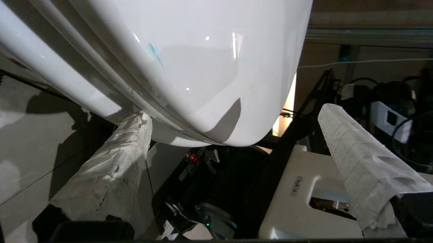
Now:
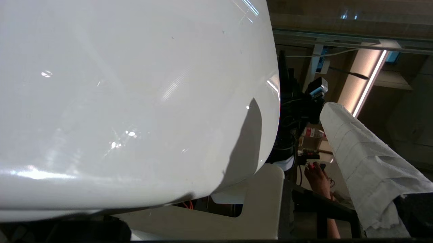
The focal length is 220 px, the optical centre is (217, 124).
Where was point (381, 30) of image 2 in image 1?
out of view
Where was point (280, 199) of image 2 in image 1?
out of view
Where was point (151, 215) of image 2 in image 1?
[299, 216]
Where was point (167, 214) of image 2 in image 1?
[319, 218]
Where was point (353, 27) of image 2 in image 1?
out of view
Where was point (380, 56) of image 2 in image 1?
out of view
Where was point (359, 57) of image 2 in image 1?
out of view
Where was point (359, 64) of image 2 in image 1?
out of view
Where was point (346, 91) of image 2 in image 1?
out of view
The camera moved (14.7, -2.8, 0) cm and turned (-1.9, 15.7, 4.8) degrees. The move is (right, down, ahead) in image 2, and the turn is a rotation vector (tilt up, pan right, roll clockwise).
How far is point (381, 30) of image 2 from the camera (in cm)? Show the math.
In image 1: out of view, so can't triangulate
Depth by eye: about 106.9 cm
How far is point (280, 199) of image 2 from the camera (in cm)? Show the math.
In image 1: out of view, so can't triangulate
Depth by eye: about 32.9 cm
